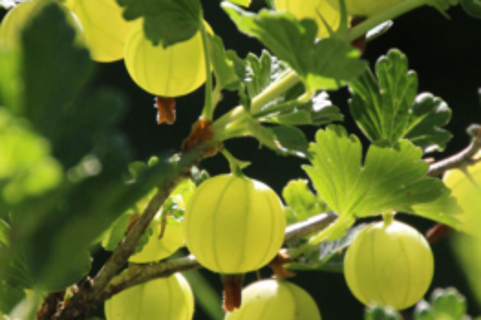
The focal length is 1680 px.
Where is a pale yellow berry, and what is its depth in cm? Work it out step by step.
Position in the image: (235, 224)
Opposite edges: (187, 216), (284, 233)
Apparent span = sqrt((284 - 187)^2 + (233 - 216)^2) = 98 px
True span ≈ 1.6 cm
Depth = focal length * true span / apparent span = 1680 * 1.6 / 98 = 27.4 cm
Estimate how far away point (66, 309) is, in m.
0.27
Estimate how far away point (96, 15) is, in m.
0.29
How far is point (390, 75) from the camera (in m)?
0.27
